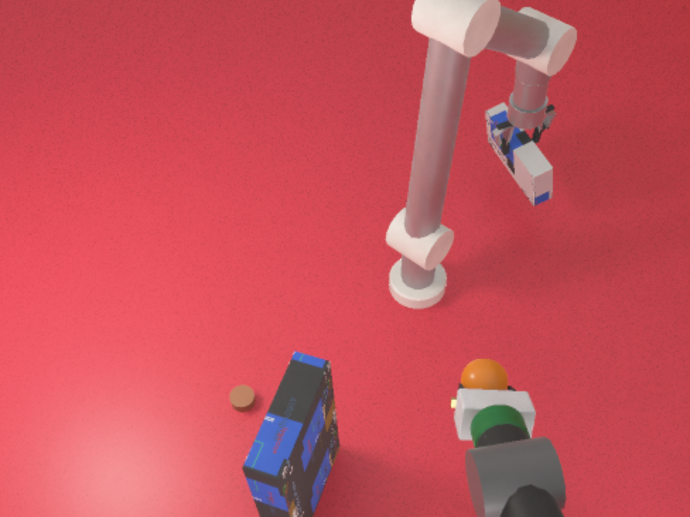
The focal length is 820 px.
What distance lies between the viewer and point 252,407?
4.724 ft

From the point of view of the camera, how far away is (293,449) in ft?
3.54

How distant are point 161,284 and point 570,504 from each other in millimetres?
863

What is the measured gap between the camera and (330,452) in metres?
1.32

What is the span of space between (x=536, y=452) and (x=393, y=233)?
56.7 cm

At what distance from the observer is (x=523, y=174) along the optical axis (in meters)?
1.58

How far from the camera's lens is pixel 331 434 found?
129.2cm

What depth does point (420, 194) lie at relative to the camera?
1.35 metres

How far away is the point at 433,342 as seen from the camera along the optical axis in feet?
4.95

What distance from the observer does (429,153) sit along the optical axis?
128.9cm

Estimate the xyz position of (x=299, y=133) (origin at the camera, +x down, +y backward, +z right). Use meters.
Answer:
(-0.282, -1.860, -0.105)

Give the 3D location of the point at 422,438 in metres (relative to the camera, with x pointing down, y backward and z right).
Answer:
(0.310, -1.393, 0.132)

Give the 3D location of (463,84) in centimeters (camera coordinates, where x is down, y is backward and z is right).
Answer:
(-25.2, -120.5, 17.1)

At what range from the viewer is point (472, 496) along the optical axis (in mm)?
1022
